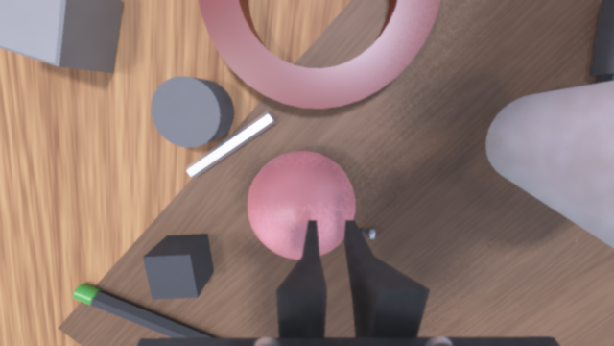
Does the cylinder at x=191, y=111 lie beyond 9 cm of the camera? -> yes
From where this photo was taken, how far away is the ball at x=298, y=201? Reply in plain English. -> In this image, the depth of the ball at x=298, y=201 is roughly 13.3 cm.
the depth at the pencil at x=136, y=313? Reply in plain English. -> From the viewpoint of this photo, the pencil at x=136, y=313 is 20.7 cm away.
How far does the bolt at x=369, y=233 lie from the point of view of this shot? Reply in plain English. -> Measured from the camera, the bolt at x=369, y=233 is 18.8 cm away.
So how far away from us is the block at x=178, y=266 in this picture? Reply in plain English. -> In camera coordinates, the block at x=178, y=266 has a depth of 17.4 cm.
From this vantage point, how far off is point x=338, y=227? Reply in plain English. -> Point x=338, y=227 is at a depth of 14.1 cm.
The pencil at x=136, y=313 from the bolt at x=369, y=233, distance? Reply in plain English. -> Straight-line distance, the pencil at x=136, y=313 to the bolt at x=369, y=233: 16.7 cm.
